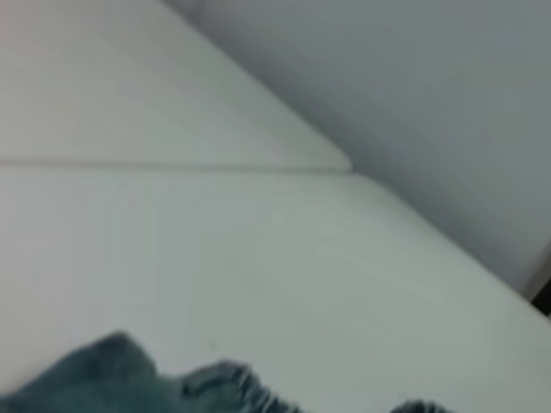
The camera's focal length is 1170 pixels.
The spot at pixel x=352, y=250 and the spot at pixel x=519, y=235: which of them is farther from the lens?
spot at pixel x=519, y=235
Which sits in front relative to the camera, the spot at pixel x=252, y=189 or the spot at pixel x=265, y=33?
spot at pixel x=252, y=189
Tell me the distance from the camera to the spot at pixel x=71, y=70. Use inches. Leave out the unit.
29.4
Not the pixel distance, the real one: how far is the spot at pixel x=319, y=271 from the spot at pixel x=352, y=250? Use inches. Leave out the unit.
2.6
